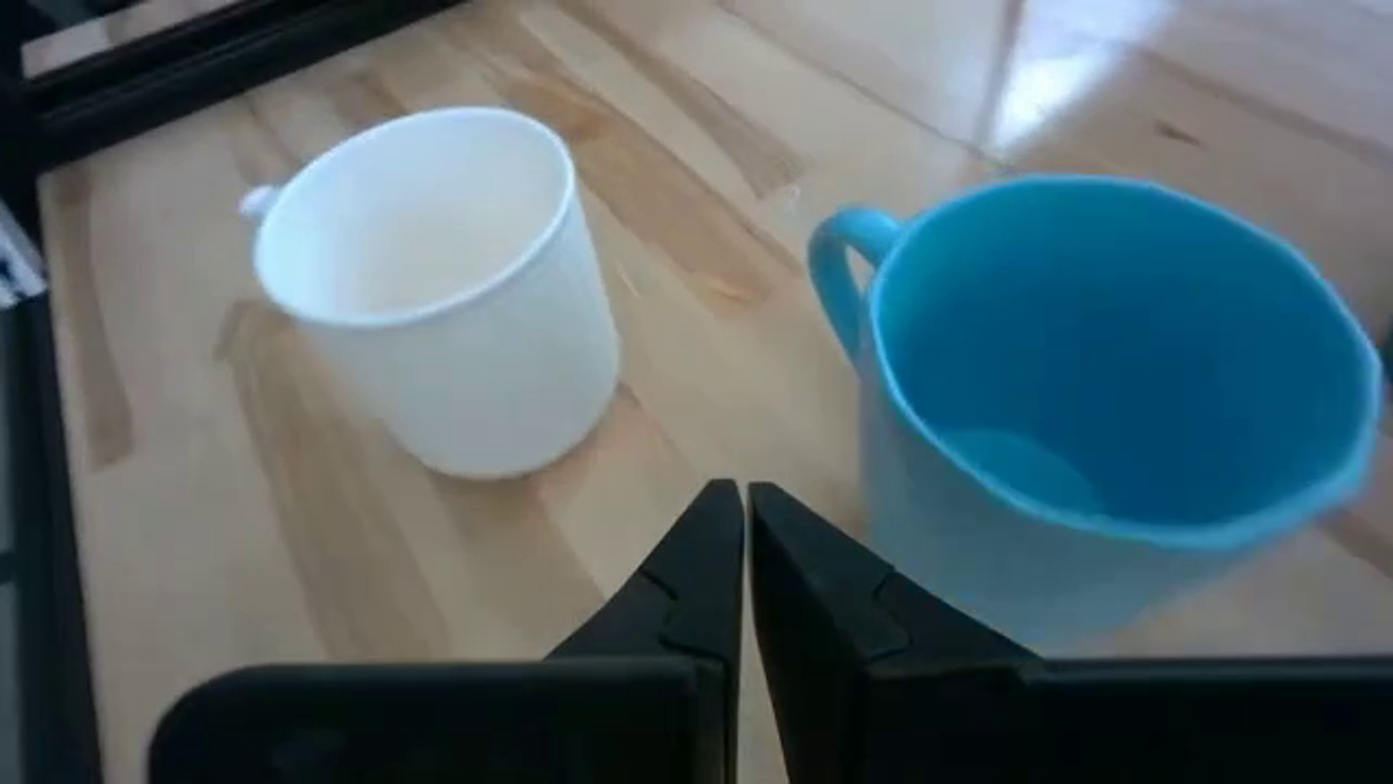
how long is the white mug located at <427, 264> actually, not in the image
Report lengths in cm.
10.9
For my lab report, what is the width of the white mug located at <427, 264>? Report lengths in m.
0.075
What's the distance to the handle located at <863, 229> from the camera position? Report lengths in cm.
17.1
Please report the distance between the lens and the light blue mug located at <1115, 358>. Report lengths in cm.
17.7
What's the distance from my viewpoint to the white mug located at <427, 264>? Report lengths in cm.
23.6
